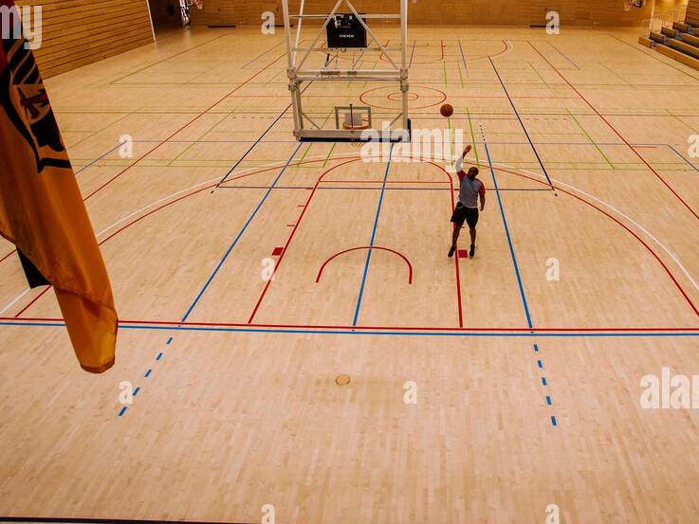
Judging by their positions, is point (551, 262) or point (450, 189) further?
point (450, 189)

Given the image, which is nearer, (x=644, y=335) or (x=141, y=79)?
(x=644, y=335)

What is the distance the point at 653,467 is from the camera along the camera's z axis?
5511 mm

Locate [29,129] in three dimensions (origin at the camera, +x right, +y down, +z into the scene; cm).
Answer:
(-118, -51, 208)

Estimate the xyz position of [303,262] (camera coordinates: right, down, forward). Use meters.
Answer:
(-0.72, -0.05, 9.18)

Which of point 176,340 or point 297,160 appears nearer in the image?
point 176,340

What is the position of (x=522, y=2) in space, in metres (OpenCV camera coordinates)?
(10.94, -16.44, 30.39)

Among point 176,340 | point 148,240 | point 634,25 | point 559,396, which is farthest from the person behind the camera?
point 634,25

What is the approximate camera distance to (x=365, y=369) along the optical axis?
7.00m

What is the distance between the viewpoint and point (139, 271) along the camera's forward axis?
9293mm

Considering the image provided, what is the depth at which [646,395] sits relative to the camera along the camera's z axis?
247 inches

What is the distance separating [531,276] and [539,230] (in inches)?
61.3

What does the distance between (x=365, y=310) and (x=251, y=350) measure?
1.68 m

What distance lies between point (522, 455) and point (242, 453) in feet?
9.84

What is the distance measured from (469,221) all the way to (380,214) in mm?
2387

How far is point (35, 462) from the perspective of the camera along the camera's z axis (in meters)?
6.34

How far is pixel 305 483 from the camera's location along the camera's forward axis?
579 cm

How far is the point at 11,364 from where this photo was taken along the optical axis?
7683mm

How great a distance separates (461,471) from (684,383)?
10.2ft

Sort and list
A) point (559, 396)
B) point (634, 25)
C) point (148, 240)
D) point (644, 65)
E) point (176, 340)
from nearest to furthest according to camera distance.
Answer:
point (559, 396)
point (176, 340)
point (148, 240)
point (644, 65)
point (634, 25)

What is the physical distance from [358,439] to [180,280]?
14.3 feet

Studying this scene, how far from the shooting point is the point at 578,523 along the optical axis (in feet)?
16.8

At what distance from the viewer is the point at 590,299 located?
7.84m
